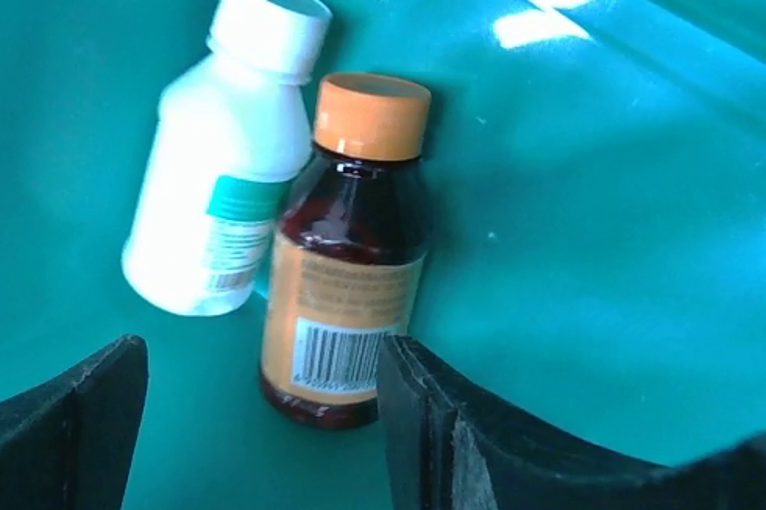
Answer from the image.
Input: Choose right or left: where is the white bottle seen at [223, 180] relative to the brown bottle seen at [343, 270] in the photo?
A) left
B) right
Output: A) left
Input: As seen in the frame, should the white bottle seen at [223, 180] be carried up or down to reach the brown bottle seen at [343, 270]?
A) up
B) down
Output: B) down
